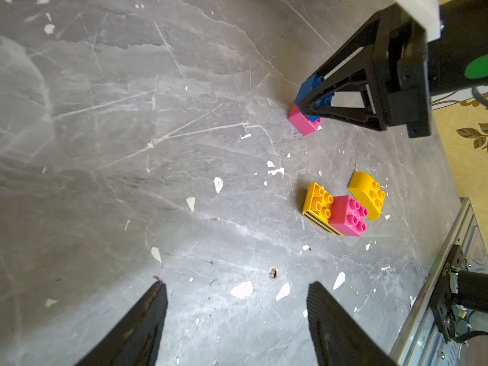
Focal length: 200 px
To line the gripper up with the pink brick at (x=303, y=121), it needs to move 80 mm right.
In the pointing direction, the distance still to close between the jaws and the pink brick at (x=303, y=121) is 174 mm.
